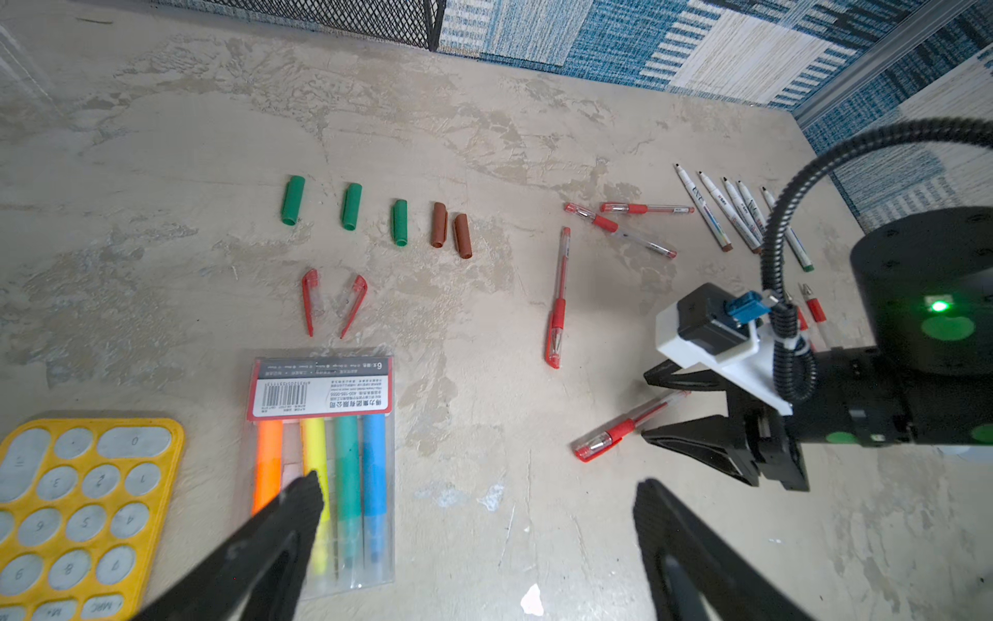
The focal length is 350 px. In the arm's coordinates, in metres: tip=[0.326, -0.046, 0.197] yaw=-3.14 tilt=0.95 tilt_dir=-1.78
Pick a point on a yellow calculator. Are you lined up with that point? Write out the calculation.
Yellow calculator: at (88, 473)
Where the gripper would land if it went straight down: (409, 489)
Error right in the picture ≈ -0.181 m
Error up in the picture ≈ 0.008 m
Picture right, in the arm's axes = (cos(yaw), sin(yaw)) = (cos(-3.14), sin(-3.14)) = (-1.000, -0.002)
Picture up, in the arm's axes = (-sin(yaw), cos(yaw)) = (0.002, -1.000)
Move = error right × picture right + error up × picture up = -0.181 × (-1.000, -0.002) + 0.008 × (0.002, -1.000) = (0.181, -0.008) m
New position = tip + move = (0.326, -0.046) + (0.181, -0.008) = (0.507, -0.054) m
Distance to move = √(0.181² + (-0.008)²) = 0.181 m
Lined up (within 0.02 m)? 0.181 ≥ 0.02, so no
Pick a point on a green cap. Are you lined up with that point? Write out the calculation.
Green cap: at (401, 203)
Where the gripper would land if it went straight down: (409, 489)
Error right in the picture ≈ -0.030 m
Error up in the picture ≈ 0.223 m
Picture right, in the arm's axes = (cos(yaw), sin(yaw)) = (cos(-3.14), sin(-3.14)) = (-1.000, -0.002)
Picture up, in the arm's axes = (-sin(yaw), cos(yaw)) = (0.002, -1.000)
Move = error right × picture right + error up × picture up = -0.030 × (-1.000, -0.002) + 0.223 × (0.002, -1.000) = (0.030, -0.223) m
New position = tip + move = (0.326, -0.046) + (0.030, -0.223) = (0.356, -0.269) m
Distance to move = √(0.030² + (-0.223)²) = 0.225 m
Lined up (within 0.02 m)? 0.225 ≥ 0.02, so no
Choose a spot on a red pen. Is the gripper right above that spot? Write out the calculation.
Red pen: at (556, 324)
Where the gripper would land if it went straight down: (409, 489)
Error right in the picture ≈ 0.123 m
Error up in the picture ≈ 0.130 m
Picture right, in the arm's axes = (cos(yaw), sin(yaw)) = (cos(-3.14), sin(-3.14)) = (-1.000, -0.002)
Picture up, in the arm's axes = (-sin(yaw), cos(yaw)) = (0.002, -1.000)
Move = error right × picture right + error up × picture up = 0.123 × (-1.000, -0.002) + 0.130 × (0.002, -1.000) = (-0.123, -0.130) m
New position = tip + move = (0.326, -0.046) + (-0.123, -0.130) = (0.203, -0.176) m
Distance to move = √((-0.123)² + (-0.130)²) = 0.179 m
Lined up (within 0.02 m)? 0.179 ≥ 0.02, so no
